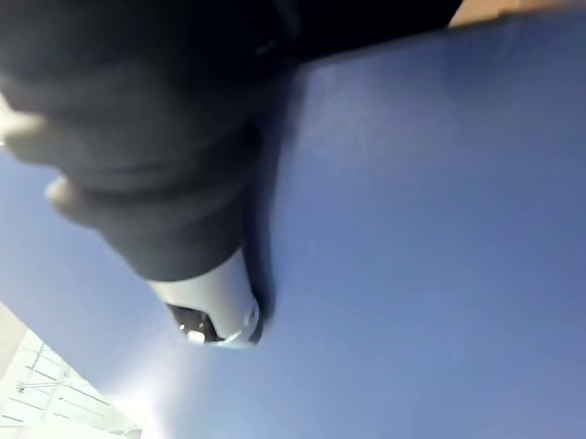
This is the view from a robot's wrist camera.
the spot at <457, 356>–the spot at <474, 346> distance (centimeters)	1
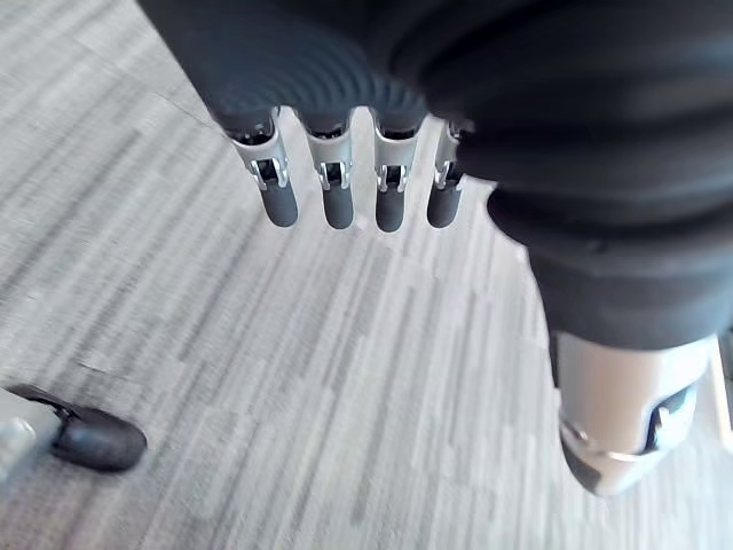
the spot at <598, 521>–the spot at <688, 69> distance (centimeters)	150
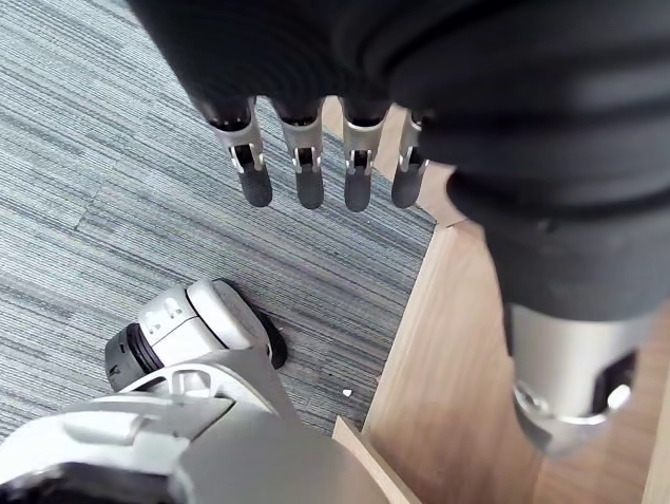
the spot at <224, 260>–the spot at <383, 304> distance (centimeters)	32
